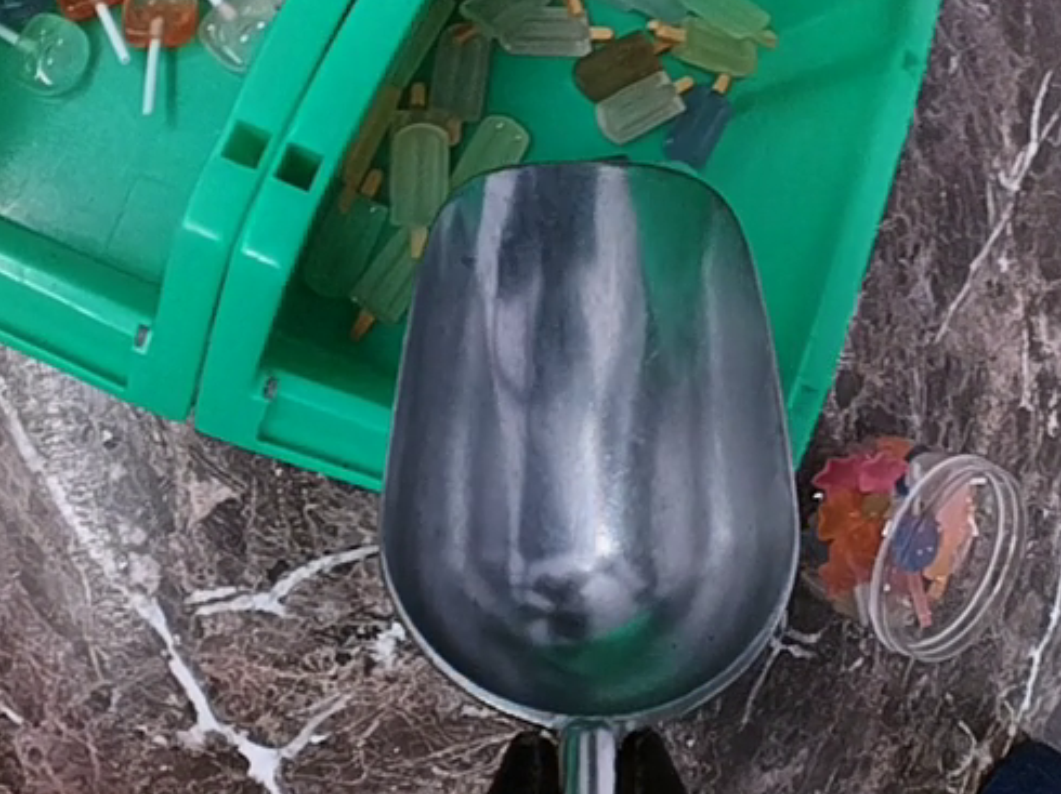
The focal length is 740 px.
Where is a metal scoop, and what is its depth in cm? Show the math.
Pixel: (590, 520)
Edges: (382, 532), (795, 532)
Apparent size = 795 - 382 = 413 px
Physical size ~ 5.6 cm
Depth = focal length * physical size / apparent size = 740 * 5.6 / 413 = 10.0 cm
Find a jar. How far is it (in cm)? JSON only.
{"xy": [917, 524], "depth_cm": 25.8}
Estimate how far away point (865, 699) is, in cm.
34.4
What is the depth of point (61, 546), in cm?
19.0
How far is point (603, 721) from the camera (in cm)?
8.1
